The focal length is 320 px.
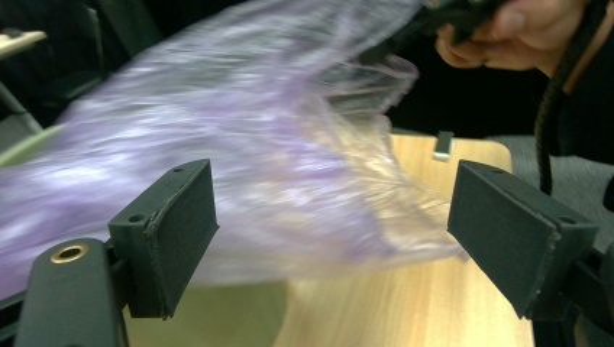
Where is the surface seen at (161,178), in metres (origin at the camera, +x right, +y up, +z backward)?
(-0.041, -0.001, -0.089)

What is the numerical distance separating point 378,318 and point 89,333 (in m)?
0.290

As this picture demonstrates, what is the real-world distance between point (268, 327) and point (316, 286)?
66mm

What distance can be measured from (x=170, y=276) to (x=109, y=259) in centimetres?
1.4

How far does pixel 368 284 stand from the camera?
322 millimetres

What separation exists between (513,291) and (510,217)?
1.8 centimetres

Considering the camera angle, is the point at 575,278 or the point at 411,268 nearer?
the point at 575,278

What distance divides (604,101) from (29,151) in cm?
45.7

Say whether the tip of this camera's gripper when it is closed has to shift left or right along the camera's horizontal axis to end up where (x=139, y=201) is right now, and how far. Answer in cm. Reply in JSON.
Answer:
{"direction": "left", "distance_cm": 5.1}

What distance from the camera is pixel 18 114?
1.587m

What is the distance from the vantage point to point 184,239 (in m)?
0.082

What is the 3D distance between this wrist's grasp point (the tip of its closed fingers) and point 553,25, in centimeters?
21.0

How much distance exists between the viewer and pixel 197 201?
3.54 inches

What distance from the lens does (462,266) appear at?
31.7 centimetres

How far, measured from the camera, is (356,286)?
1.056ft

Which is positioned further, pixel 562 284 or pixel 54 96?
pixel 54 96

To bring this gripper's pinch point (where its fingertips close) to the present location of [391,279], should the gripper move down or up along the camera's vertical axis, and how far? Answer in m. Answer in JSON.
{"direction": "down", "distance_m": 0.101}

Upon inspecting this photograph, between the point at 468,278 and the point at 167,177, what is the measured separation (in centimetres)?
31.2

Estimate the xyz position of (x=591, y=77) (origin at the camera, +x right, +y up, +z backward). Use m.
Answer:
(0.218, 0.074, -0.239)

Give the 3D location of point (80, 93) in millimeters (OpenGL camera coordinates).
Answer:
(-1155, 411, -1587)

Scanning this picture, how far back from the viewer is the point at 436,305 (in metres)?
0.294

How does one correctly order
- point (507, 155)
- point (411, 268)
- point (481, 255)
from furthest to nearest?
point (507, 155)
point (411, 268)
point (481, 255)

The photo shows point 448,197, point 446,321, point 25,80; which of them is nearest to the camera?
point 446,321

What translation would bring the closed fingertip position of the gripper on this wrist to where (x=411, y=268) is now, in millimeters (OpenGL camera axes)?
(100, -91, -212)

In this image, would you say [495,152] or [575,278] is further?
[495,152]

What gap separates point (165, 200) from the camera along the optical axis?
76 mm

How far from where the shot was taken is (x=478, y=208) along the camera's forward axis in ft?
0.285
